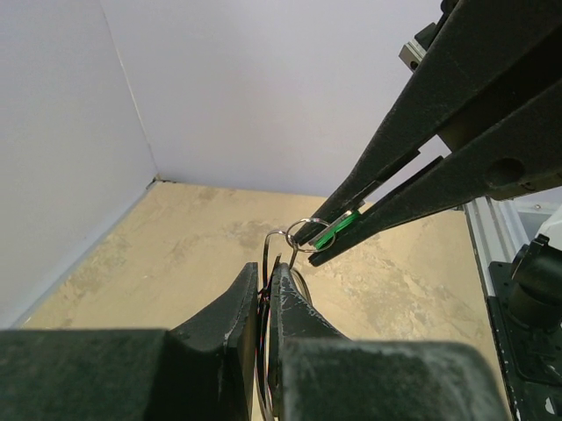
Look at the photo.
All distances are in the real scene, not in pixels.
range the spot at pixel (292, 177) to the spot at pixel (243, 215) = 6.0 inches
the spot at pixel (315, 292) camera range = 21.8 inches
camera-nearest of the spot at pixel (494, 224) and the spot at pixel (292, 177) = The spot at pixel (494, 224)
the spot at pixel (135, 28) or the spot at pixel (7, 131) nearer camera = The spot at pixel (7, 131)
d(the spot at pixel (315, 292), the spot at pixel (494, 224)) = 14.8 inches
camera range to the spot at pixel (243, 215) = 28.4 inches
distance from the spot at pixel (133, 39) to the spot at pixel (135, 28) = 0.9 inches
